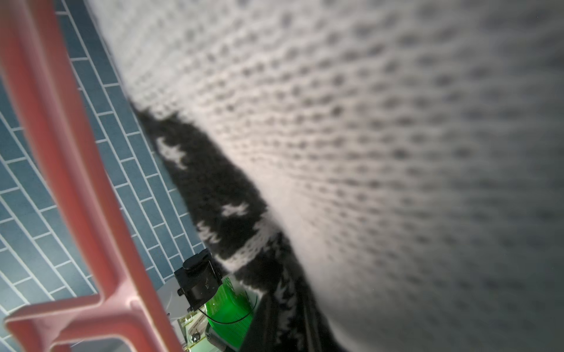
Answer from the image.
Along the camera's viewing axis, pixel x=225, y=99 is 4.4 cm out.
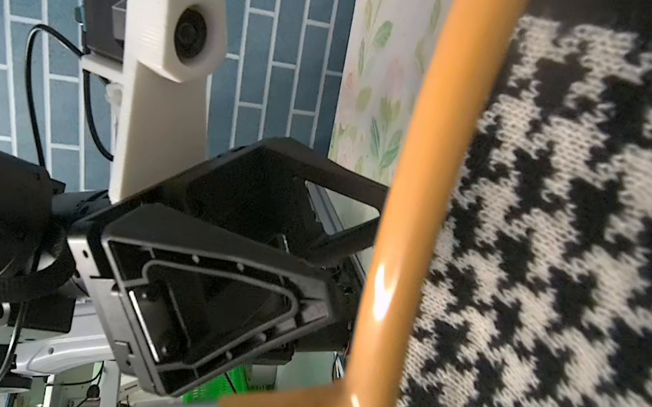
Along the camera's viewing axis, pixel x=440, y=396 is 20.5 cm out.
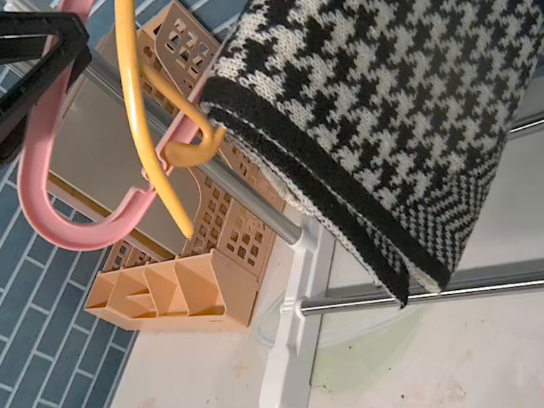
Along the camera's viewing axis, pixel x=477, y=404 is 40.8 cm out.
